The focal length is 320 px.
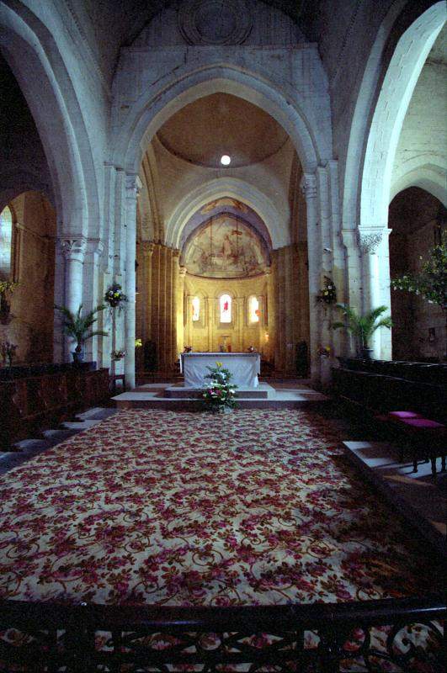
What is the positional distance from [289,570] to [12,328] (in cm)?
1583

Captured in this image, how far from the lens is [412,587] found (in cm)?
207

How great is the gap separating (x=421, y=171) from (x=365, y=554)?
493 inches

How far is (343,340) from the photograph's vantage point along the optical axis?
31.7 ft

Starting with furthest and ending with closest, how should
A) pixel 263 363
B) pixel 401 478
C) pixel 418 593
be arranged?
1. pixel 263 363
2. pixel 401 478
3. pixel 418 593

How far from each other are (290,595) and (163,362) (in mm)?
16065

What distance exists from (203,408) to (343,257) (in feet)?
20.3

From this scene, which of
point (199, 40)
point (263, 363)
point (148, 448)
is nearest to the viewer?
point (148, 448)

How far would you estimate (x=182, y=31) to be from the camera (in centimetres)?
1082

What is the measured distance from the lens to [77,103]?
848cm

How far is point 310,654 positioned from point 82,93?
1163 centimetres

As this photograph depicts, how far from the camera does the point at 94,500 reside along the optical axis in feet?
10.6

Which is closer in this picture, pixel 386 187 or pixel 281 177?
pixel 386 187

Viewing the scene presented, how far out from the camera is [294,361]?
16359 millimetres

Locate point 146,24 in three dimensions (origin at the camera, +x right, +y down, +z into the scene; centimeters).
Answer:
(-265, -1080, 1105)

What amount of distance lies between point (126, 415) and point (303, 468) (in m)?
4.53

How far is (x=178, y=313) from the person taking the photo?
817 inches

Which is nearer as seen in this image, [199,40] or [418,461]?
[418,461]

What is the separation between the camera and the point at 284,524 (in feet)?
9.16

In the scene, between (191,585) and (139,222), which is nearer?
(191,585)

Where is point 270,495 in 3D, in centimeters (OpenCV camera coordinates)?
(49, 166, 334)

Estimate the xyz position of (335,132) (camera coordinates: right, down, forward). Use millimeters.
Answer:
(3530, -6437, 10062)

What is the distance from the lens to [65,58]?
7.74 metres
